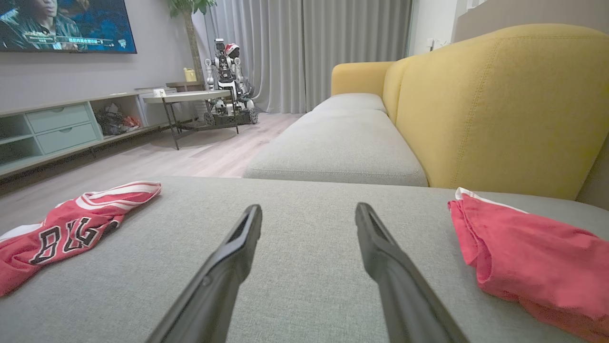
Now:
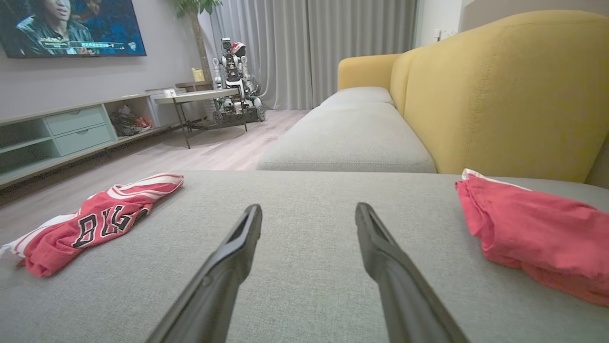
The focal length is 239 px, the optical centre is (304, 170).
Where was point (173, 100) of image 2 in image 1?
[162, 100]
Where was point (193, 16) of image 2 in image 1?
[187, 15]
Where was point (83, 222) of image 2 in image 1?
[44, 235]
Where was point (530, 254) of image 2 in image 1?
[529, 289]
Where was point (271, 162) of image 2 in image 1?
[259, 169]
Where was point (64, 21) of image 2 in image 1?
[52, 16]
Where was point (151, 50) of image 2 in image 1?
[141, 48]
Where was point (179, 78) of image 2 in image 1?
[170, 77]
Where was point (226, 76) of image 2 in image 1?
[218, 77]
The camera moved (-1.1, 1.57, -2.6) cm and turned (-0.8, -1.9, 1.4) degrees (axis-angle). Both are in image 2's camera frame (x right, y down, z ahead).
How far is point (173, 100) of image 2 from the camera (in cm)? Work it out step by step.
In image 1: (162, 100)
Lens distortion: small
Without the rotation = (162, 100) rotated by (0.8, 1.9, -1.4) degrees = (170, 101)
Disparity in x = 170 - 173 = -3 px, too small to triangulate
Depth ≈ 201.3 cm
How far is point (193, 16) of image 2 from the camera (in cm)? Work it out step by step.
In image 1: (187, 15)
Lens distortion: small
Without the rotation = (187, 15) rotated by (0.8, 1.9, -1.4) degrees = (192, 16)
Disparity in x = 192 - 193 = -1 px, too small to triangulate
Depth ≈ 291.9 cm
